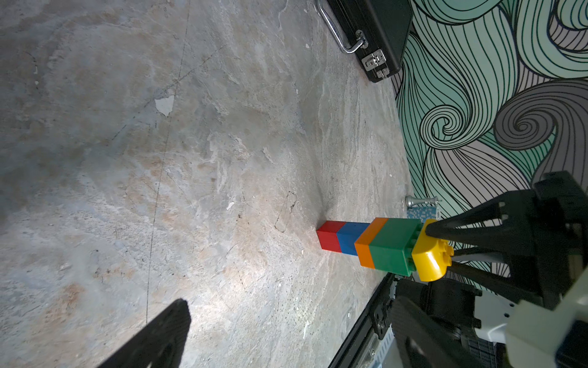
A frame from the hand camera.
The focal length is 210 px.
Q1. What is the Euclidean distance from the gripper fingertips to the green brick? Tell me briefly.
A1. 0.181 m from the fingertips.

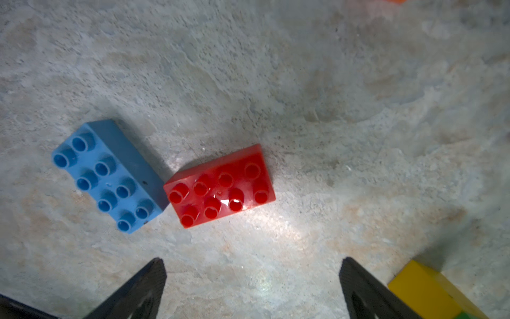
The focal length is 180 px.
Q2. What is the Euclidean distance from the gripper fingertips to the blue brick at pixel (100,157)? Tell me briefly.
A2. 0.107 m from the fingertips.

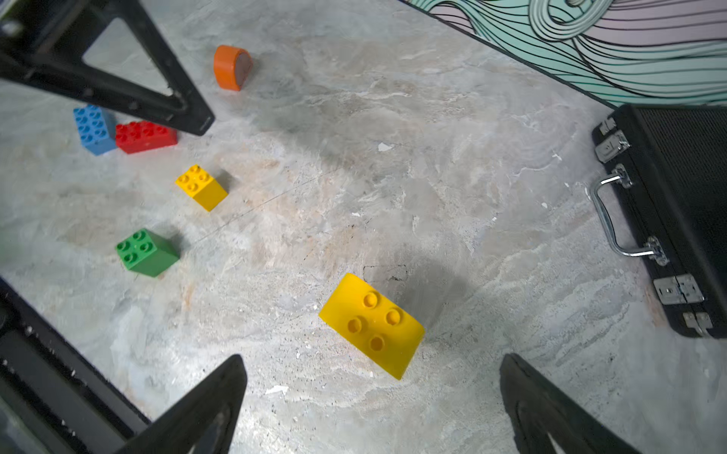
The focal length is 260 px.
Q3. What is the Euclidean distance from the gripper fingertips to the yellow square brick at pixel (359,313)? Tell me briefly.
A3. 0.059 m from the fingertips.

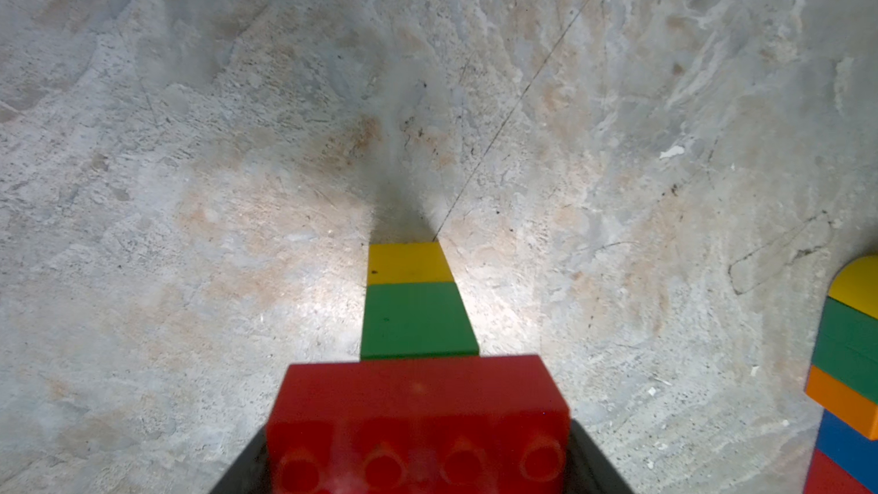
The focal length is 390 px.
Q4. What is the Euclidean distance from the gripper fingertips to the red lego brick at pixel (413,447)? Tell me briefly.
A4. 0.015 m from the fingertips.

